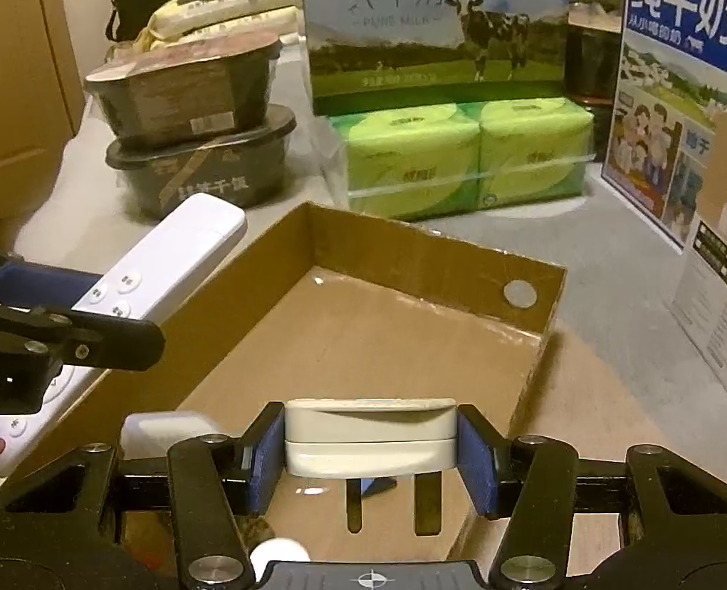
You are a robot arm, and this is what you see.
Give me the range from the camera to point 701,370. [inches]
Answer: Looks like 13.5 in.
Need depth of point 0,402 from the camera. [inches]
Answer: Roughly 4.3 in.
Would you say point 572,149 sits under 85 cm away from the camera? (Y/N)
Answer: Y
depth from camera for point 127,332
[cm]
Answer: It's roughly 16.4 cm from the lens.
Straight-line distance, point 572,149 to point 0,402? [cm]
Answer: Roughly 52.5 cm.
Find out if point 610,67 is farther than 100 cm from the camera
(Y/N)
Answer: N
